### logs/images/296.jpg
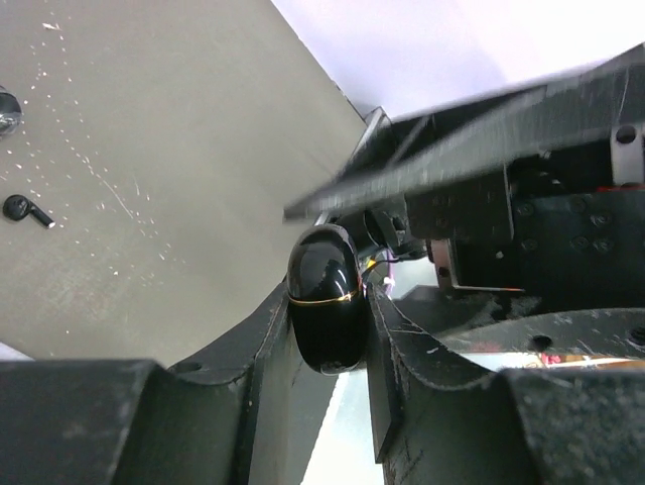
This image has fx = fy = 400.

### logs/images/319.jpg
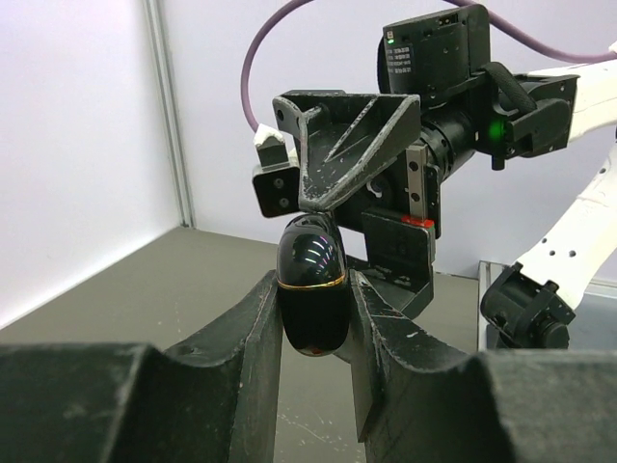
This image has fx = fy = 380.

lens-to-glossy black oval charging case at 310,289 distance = 113 millimeters
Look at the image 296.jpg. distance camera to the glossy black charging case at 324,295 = 112 millimeters
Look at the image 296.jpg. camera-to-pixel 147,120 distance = 375 millimeters
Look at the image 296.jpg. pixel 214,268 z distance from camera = 380 millimeters
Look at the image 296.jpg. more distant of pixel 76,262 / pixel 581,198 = pixel 76,262
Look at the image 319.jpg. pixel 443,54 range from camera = 245 millimeters
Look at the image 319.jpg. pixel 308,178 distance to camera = 166 millimeters
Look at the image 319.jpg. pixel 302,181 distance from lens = 166 millimeters
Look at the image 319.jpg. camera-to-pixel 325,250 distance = 117 millimeters
